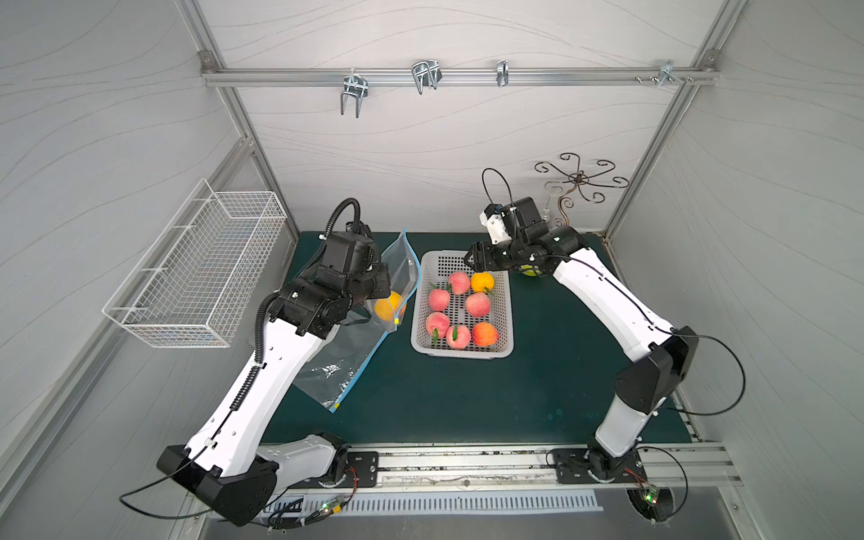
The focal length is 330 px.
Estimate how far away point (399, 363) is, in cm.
91.8
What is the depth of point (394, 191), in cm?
112.3
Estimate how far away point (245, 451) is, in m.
0.39
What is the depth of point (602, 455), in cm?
66.1
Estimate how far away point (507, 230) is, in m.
0.63
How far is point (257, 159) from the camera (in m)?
0.98
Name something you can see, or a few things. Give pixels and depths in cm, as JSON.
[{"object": "orange red peach front", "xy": [484, 334], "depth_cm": 90.3}, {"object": "metal hook", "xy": [666, 72], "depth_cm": 78.0}, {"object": "pink peach back", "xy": [459, 282], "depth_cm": 101.6}, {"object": "aluminium top rail", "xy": [637, 77], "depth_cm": 80.1}, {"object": "aluminium base rail", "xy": [491, 464], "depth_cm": 76.5}]
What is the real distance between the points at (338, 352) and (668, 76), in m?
1.09
